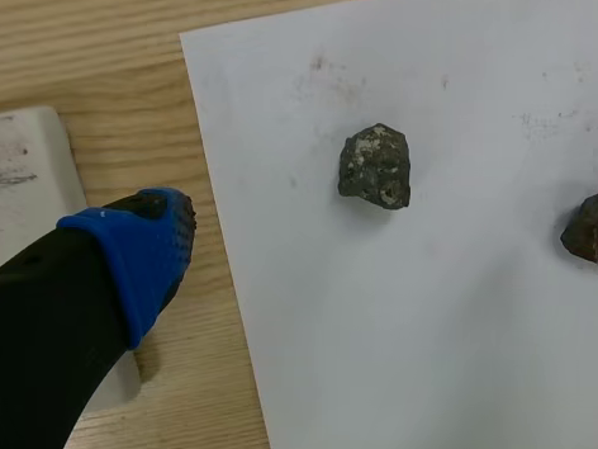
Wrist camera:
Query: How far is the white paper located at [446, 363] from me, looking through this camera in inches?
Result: 6.9
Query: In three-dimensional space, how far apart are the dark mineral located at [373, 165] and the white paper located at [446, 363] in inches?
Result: 3.0
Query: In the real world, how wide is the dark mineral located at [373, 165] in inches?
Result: 0.9
